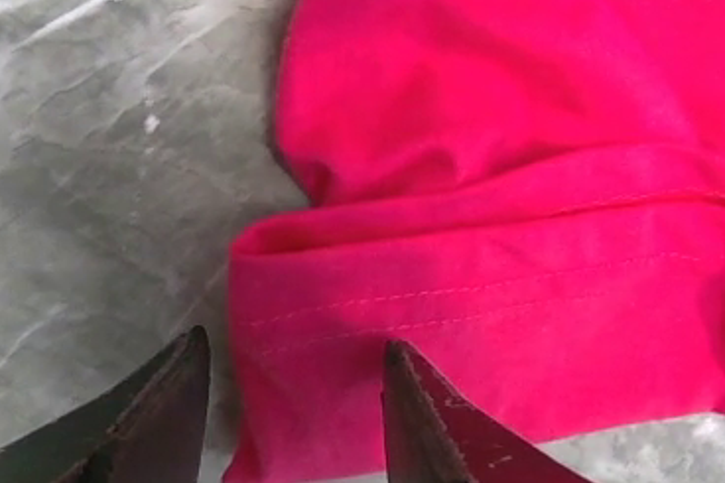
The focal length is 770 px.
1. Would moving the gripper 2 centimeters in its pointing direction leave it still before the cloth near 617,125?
Yes.
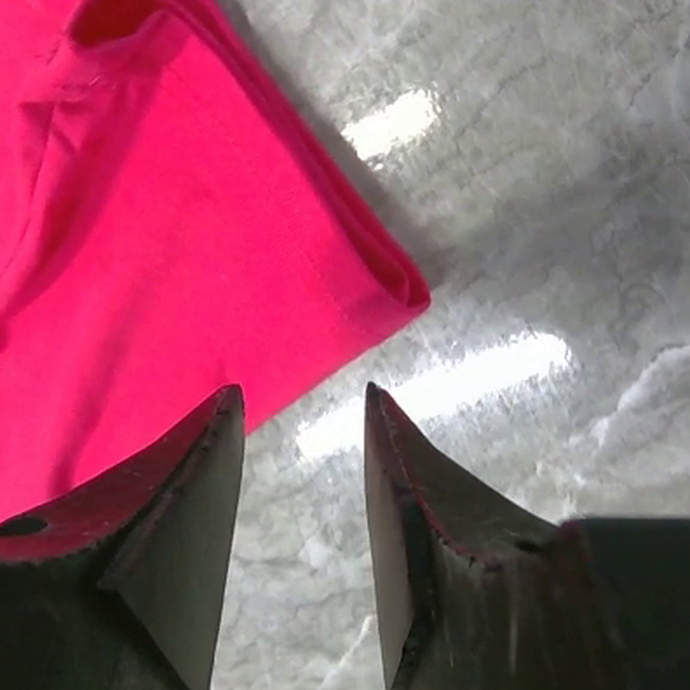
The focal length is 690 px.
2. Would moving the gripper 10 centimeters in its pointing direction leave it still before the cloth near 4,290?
No.
